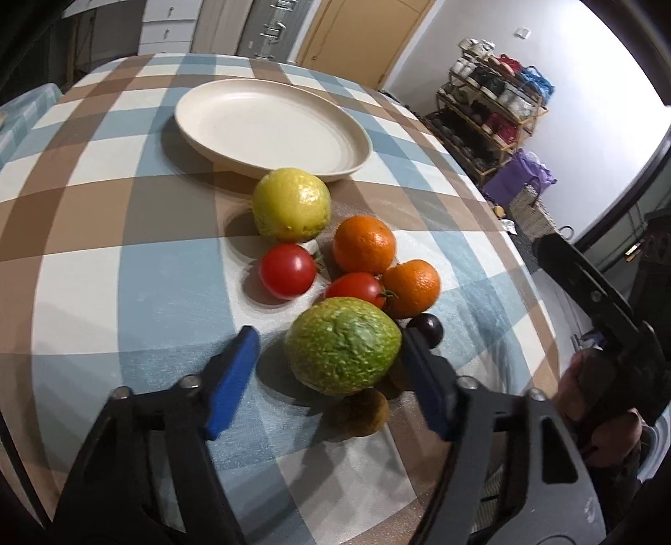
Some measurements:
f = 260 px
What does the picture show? A black two-jawed gripper reaches toward a group of fruit and tomatoes beside an empty plate on a table, with a shoe rack in the background.
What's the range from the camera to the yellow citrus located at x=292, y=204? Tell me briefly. Maybe 129 millimeters.
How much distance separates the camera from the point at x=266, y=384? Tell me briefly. Close to 114 millimeters.
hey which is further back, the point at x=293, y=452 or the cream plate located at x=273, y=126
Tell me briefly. I think the cream plate located at x=273, y=126.
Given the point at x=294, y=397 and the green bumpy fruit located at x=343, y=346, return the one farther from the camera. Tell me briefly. The point at x=294, y=397.
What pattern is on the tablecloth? Blue, brown and white checks
